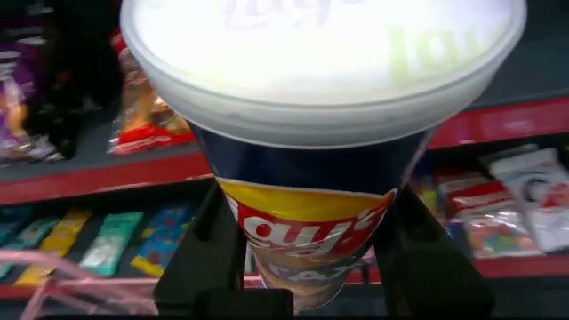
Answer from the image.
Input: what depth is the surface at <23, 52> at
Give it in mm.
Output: About 526 mm.
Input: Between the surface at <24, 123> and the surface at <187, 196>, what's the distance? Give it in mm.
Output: Just about 494 mm.
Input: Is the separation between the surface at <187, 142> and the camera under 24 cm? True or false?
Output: false
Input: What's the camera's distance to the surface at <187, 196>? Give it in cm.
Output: 95.1 cm.
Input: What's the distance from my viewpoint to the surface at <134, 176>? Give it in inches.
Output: 18.3 in or so.
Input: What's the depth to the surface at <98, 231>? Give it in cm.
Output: About 96.7 cm from the camera.
